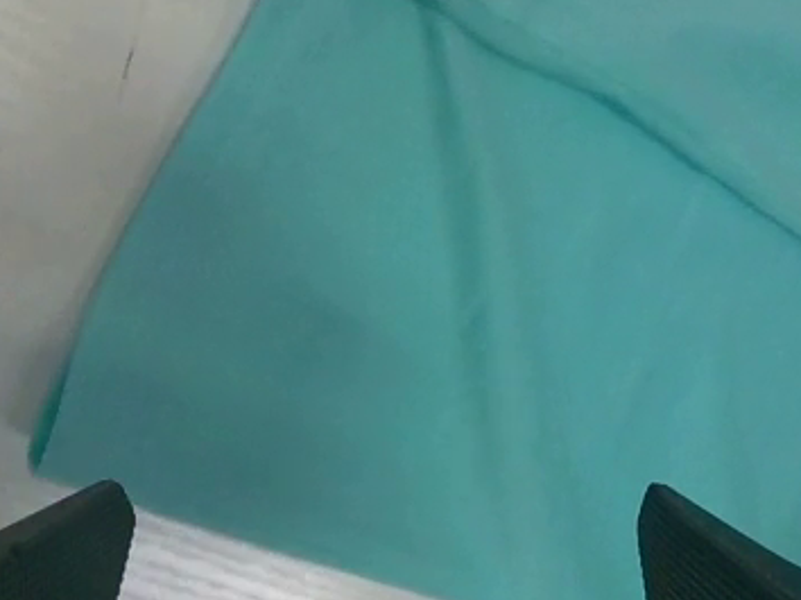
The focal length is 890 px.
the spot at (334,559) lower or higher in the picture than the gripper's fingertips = Lower
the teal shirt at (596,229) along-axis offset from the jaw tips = 13.2 centimetres
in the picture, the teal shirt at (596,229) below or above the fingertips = Above
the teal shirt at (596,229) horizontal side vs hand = Right
